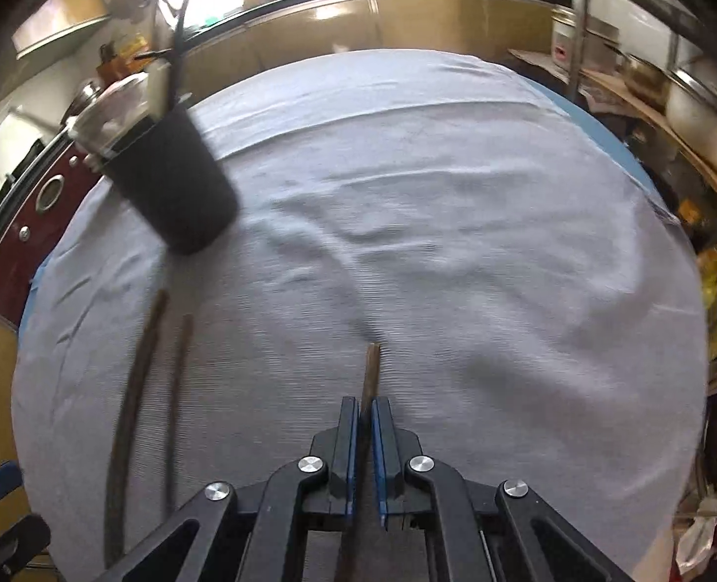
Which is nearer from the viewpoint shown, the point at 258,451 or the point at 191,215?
the point at 258,451

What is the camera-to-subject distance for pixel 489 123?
0.228 meters

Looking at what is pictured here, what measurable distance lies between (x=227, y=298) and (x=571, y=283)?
0.201m

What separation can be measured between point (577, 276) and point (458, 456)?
0.117 meters

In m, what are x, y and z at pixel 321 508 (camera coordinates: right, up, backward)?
(-0.010, -0.054, -0.061)

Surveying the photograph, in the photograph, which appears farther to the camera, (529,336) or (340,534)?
(529,336)

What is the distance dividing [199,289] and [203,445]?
0.338 ft

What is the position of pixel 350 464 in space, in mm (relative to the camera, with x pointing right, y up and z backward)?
(-2, -50, -78)

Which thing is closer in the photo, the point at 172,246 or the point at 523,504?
the point at 523,504

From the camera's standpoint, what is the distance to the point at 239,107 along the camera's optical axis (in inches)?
14.89

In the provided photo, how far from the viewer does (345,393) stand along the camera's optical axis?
0.132m

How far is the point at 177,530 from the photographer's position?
0.045 m

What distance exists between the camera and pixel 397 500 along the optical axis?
0.216ft

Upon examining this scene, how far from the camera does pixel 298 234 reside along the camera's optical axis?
191mm

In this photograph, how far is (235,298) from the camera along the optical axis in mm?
175

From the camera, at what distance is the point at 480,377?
12.3 centimetres

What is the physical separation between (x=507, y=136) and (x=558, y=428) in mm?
227
